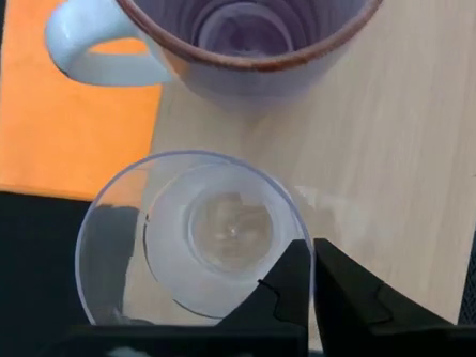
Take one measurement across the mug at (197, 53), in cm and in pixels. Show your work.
Actual size ≈ 9.3 cm
Edges: (49, 53), (339, 53)
Size in pixels = 339 - 49 = 290 px
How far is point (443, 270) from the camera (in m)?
0.21
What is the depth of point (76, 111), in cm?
31.8
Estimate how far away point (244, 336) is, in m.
0.04
